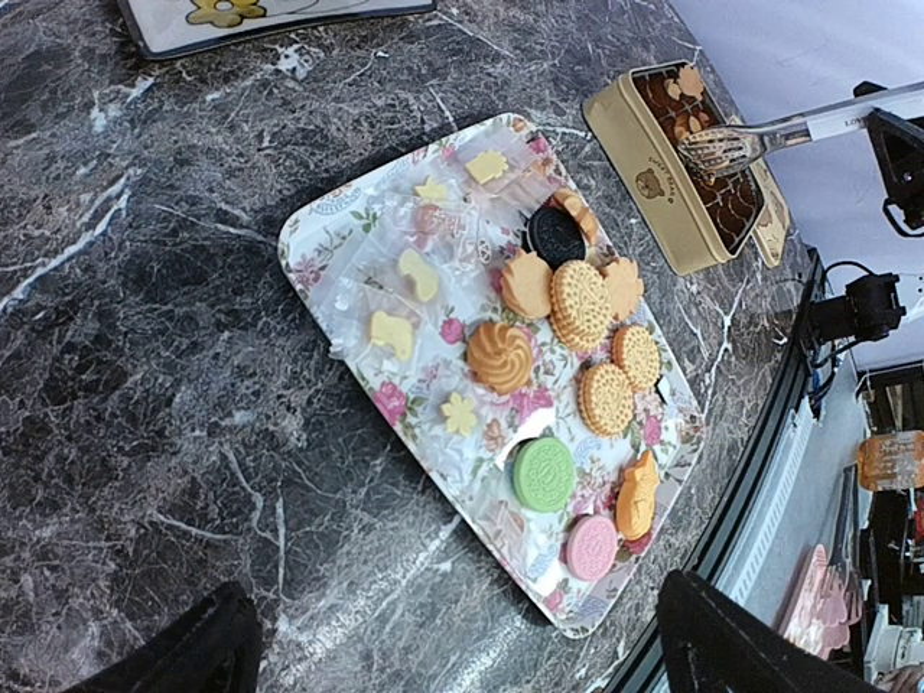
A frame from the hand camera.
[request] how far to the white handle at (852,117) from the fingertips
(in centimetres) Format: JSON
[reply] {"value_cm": 39.2}
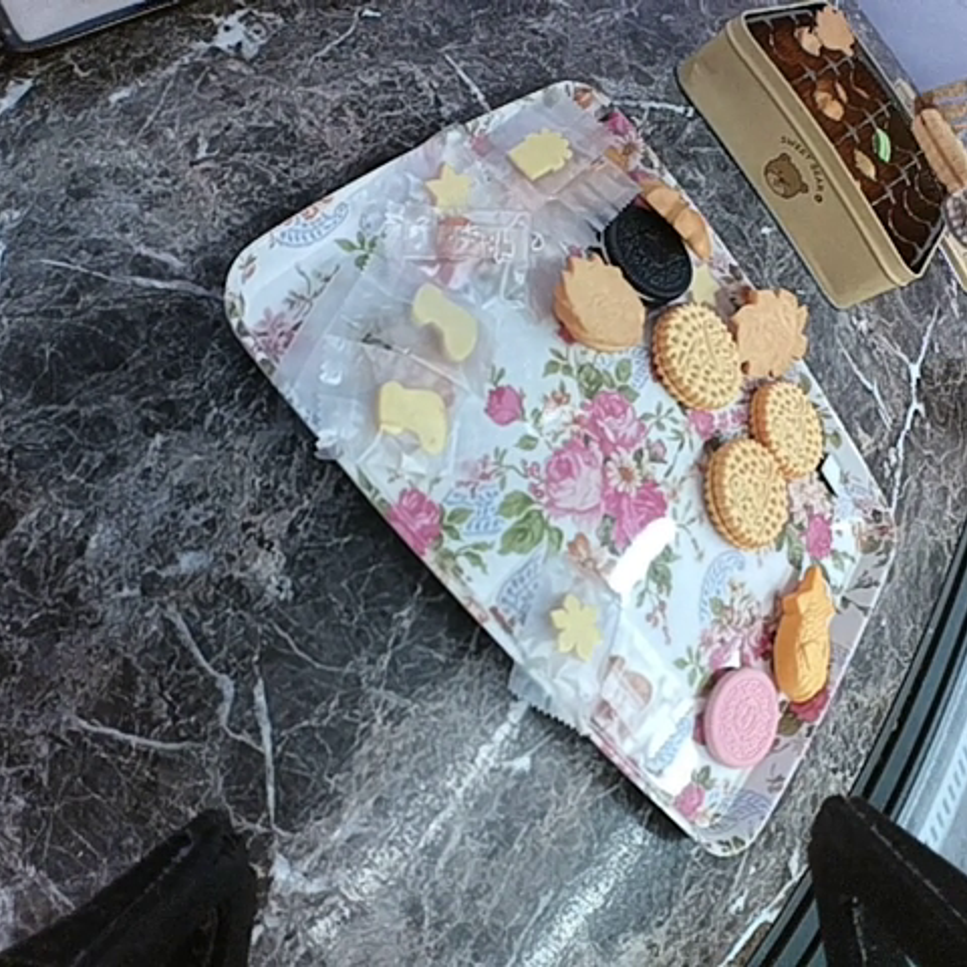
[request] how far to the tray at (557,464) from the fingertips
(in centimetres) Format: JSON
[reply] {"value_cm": 17.1}
